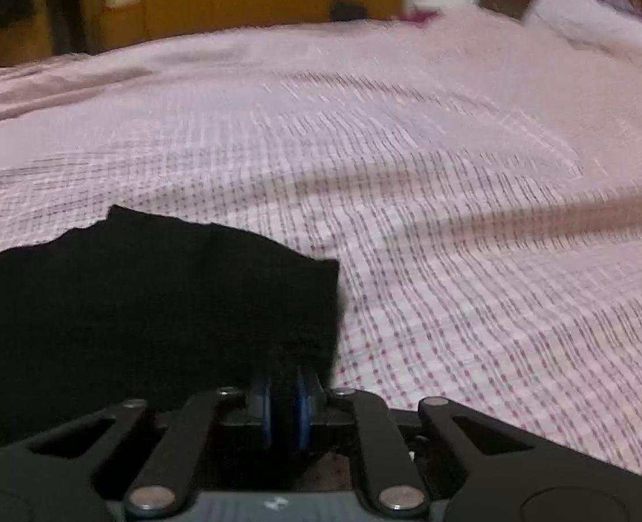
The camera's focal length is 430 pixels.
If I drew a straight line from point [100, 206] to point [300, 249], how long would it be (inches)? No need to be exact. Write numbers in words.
six inches

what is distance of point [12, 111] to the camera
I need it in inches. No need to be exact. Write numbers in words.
twenty-six inches

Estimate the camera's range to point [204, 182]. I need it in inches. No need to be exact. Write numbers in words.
eleven inches

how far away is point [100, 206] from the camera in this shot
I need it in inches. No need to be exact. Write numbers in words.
eleven inches

